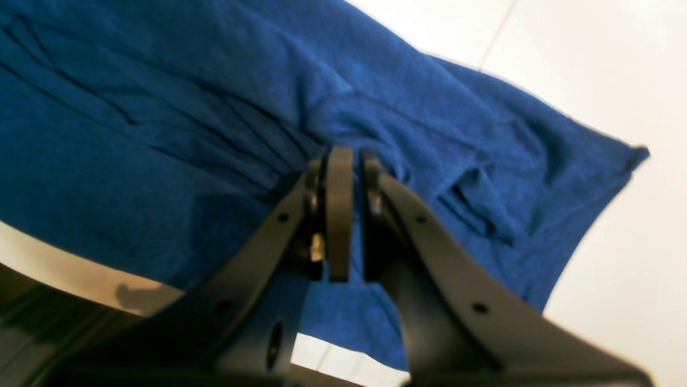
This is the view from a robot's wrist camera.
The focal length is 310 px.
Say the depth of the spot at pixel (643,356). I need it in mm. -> I'd estimate 287 millimetres.
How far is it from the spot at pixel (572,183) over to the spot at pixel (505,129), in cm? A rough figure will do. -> Best guess: 7 centimetres.
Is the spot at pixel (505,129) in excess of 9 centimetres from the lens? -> yes
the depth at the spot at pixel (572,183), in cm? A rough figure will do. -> Approximately 23 centimetres.
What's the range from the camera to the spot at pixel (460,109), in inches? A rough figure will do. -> That's 8 inches.
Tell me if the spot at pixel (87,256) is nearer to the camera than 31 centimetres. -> yes
